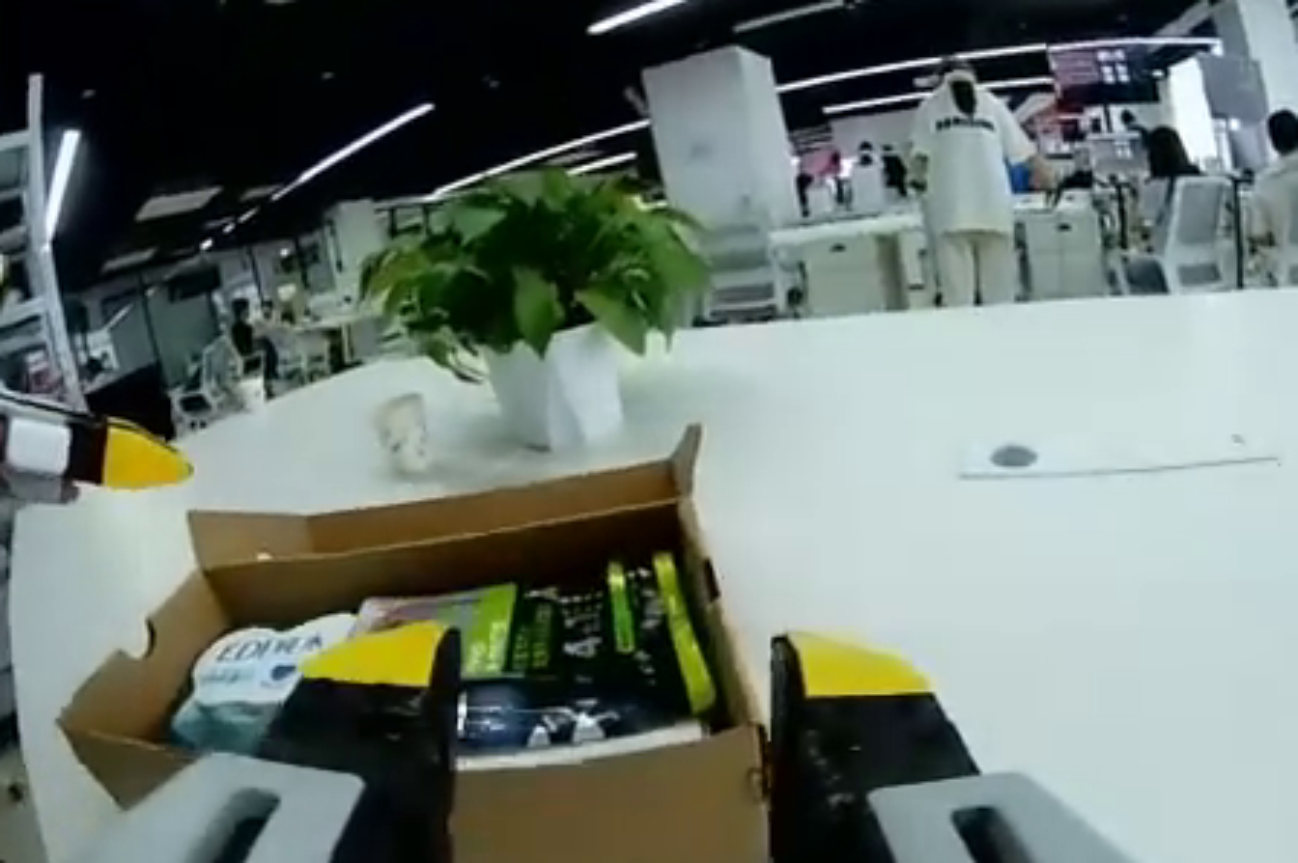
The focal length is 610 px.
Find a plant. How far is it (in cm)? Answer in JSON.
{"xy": [534, 256], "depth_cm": 60.3}
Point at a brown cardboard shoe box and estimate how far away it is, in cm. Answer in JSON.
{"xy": [670, 815], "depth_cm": 14.4}
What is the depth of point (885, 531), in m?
0.363
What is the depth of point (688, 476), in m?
0.298
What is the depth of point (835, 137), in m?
5.812
